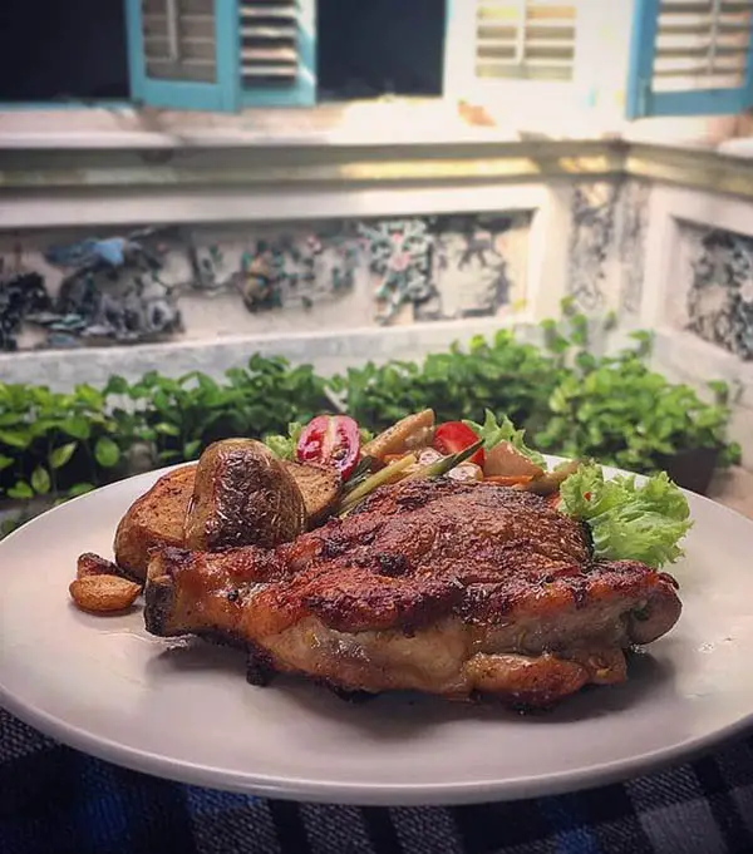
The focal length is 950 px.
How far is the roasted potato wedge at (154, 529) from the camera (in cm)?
37.3
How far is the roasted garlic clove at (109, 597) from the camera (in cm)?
34.6
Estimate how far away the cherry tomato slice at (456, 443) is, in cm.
50.7
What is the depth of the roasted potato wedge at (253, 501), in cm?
36.1
